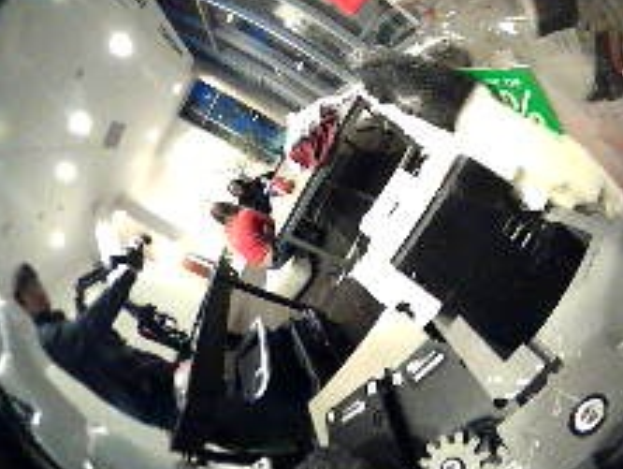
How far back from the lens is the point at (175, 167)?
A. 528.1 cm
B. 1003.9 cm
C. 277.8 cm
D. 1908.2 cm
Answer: A
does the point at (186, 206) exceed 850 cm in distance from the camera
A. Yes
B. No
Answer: B
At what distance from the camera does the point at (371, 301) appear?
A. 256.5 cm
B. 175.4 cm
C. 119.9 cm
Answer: C
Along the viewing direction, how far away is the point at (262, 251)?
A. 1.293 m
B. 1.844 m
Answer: B
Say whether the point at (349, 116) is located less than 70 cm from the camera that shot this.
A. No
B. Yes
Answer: A
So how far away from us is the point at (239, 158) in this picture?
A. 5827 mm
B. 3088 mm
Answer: A
